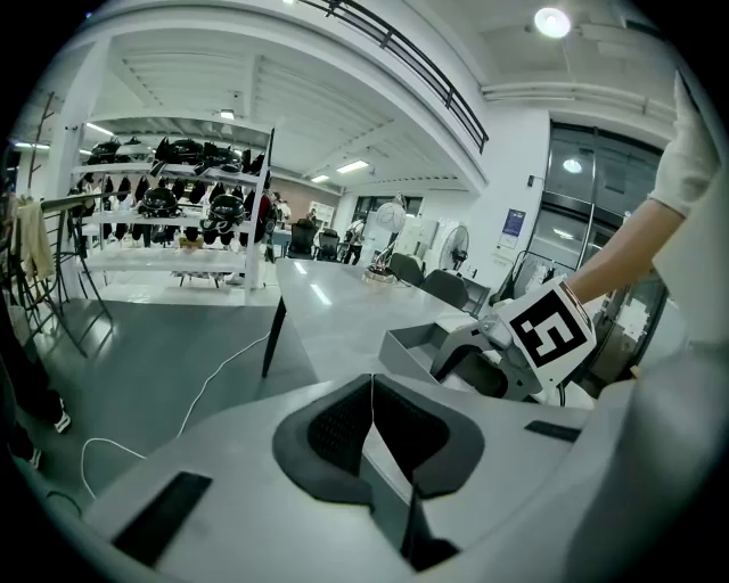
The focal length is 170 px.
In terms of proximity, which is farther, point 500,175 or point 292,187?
point 292,187

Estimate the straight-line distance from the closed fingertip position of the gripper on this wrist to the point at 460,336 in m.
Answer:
0.144

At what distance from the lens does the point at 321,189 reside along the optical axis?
4558mm

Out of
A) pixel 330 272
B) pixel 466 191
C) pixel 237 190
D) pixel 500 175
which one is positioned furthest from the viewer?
pixel 466 191

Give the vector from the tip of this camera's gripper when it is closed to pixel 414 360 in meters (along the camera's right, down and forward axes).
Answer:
(0.053, 0.036, 0.105)

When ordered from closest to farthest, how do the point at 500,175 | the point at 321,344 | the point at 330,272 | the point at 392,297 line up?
the point at 321,344, the point at 392,297, the point at 330,272, the point at 500,175

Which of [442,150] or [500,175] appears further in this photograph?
[500,175]

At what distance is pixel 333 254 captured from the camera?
11.878ft

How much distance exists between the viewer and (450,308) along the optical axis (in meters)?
0.706

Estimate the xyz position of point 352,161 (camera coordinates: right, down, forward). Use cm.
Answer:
(-34.8, -300.8, 337.7)

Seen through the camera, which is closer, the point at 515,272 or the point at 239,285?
the point at 239,285

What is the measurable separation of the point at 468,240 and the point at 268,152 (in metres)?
3.168

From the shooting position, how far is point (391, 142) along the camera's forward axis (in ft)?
7.784

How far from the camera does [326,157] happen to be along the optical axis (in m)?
3.374

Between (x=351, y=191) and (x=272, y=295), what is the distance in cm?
436.8

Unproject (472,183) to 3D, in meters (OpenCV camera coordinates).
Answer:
(1.735, -1.815, 2.339)

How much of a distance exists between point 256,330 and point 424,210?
150.79 inches

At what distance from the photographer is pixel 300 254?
3.077 metres

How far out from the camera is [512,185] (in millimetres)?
2157

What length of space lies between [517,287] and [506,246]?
70.5cm

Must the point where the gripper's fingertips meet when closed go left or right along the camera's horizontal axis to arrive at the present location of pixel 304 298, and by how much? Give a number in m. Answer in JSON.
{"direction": "left", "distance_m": 0.164}

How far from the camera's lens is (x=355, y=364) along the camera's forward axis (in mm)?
253

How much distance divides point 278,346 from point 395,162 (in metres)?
3.846

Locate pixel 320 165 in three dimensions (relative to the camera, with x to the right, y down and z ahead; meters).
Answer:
(-1.188, -3.211, 3.705)

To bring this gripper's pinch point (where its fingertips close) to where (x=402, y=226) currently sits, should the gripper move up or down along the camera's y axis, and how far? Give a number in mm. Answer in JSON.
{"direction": "up", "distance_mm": 338}

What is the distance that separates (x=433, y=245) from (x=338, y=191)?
349.3cm

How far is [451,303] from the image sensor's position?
1455 mm
